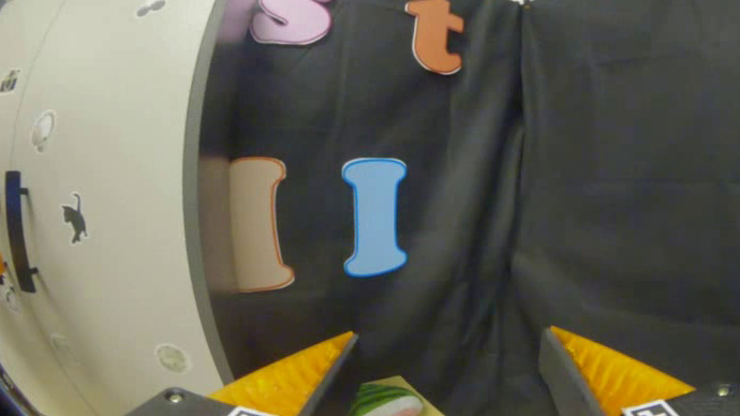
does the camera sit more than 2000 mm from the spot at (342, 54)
no
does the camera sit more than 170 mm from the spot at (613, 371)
no
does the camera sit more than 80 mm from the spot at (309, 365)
yes
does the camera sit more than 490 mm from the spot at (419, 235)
yes
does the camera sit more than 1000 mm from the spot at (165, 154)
no
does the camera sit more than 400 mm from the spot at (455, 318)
yes
